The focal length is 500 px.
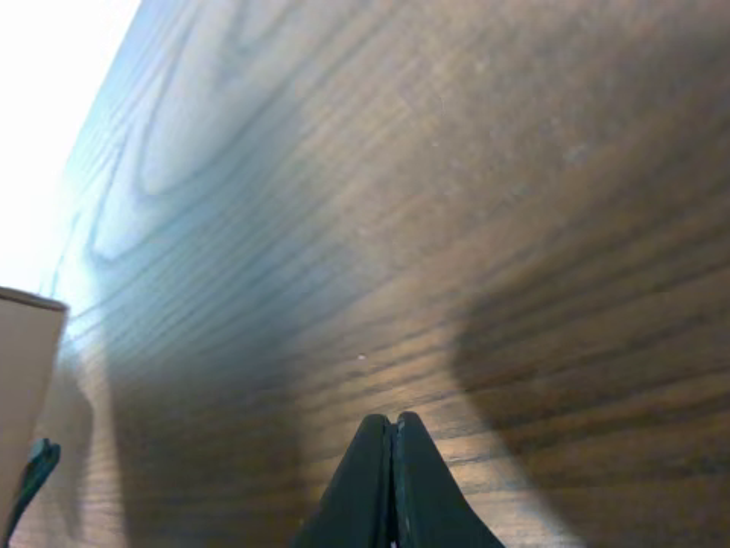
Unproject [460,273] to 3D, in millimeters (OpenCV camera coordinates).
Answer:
(22, 0, 111)

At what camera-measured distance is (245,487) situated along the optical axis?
0.582 ft

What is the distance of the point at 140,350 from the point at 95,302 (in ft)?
0.28

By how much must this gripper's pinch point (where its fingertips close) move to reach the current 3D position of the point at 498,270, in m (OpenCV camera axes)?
(0.024, -0.035, 0.009)

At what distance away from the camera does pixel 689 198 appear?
0.08m

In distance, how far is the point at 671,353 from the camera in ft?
0.26

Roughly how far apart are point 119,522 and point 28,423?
0.646 ft

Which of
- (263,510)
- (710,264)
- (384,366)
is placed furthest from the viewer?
(263,510)

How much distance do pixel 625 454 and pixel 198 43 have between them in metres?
0.22

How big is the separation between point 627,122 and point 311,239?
0.09m

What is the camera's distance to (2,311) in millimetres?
116

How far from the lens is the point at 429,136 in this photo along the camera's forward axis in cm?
11.9

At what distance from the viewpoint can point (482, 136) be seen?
0.11 metres

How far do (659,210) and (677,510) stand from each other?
5.0cm

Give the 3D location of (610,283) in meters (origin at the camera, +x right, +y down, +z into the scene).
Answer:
(0.044, 0.002, 0.087)

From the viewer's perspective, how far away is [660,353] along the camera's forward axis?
0.263 ft

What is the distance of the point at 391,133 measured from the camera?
129 millimetres

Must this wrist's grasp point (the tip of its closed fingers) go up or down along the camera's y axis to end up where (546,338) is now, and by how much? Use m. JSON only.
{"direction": "up", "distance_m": 0.022}

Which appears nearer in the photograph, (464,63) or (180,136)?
(464,63)

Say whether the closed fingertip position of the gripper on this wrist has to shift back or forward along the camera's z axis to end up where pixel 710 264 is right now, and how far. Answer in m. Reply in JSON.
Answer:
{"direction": "back", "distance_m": 0.020}

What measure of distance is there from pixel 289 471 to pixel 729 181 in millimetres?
140

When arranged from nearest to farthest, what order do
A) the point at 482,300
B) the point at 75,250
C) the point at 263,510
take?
1. the point at 482,300
2. the point at 263,510
3. the point at 75,250

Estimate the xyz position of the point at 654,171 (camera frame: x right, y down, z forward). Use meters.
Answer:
(0.050, -0.018, 0.081)

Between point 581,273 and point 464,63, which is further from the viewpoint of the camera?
point 464,63

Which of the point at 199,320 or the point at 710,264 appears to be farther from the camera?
the point at 199,320

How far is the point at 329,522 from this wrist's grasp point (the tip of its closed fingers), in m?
0.04

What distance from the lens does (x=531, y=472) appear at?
97 millimetres
